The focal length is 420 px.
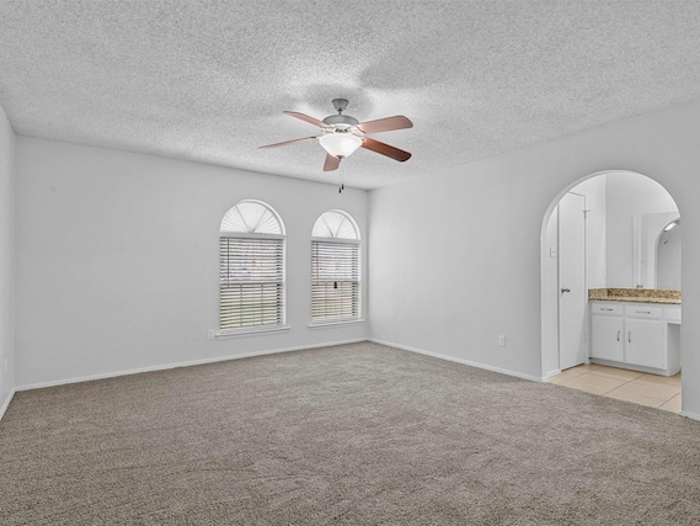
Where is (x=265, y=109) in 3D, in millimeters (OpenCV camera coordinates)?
(-722, -1310, 3568)

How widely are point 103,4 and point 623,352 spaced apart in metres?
6.03

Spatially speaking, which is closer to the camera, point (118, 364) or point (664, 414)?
point (664, 414)

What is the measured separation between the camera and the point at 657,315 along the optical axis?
4.86m

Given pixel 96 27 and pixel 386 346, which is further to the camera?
pixel 386 346

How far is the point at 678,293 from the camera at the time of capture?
16.9ft

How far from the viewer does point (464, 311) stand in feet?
17.8

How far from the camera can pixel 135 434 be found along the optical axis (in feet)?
10.3

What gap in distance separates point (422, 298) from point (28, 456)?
4599mm

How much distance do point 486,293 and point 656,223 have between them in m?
2.43

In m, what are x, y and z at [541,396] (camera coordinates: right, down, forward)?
(1.85, 1.28, 4.03)

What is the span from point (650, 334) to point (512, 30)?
4215 mm

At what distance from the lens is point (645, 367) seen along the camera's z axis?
4.98 metres

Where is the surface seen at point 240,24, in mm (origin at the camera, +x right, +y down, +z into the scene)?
(-609, -1328, 2331)

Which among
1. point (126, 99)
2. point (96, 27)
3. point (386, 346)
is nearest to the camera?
point (96, 27)

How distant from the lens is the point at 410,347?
6203mm

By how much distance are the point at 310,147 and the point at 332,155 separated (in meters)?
1.17

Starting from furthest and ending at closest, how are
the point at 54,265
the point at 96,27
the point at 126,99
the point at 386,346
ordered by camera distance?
the point at 386,346
the point at 54,265
the point at 126,99
the point at 96,27

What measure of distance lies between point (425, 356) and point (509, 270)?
5.63 feet

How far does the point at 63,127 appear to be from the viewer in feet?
13.3

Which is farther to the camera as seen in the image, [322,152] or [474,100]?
[322,152]

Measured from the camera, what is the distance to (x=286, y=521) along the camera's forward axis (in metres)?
2.06

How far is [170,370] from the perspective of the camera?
503cm
